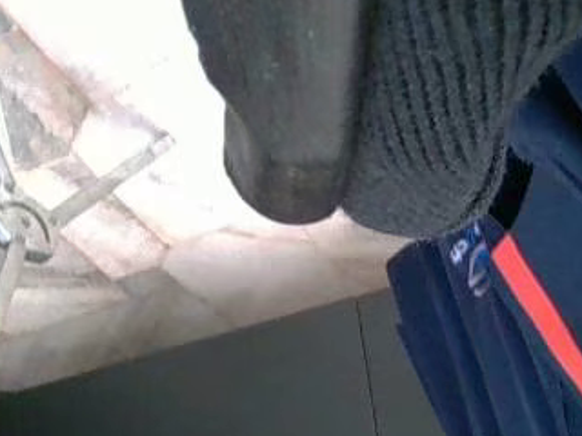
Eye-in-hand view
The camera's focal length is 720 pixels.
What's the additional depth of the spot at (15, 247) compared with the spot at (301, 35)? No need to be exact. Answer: 65 centimetres
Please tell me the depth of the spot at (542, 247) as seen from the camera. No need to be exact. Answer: 25 centimetres
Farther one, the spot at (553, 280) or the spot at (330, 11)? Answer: The spot at (553, 280)
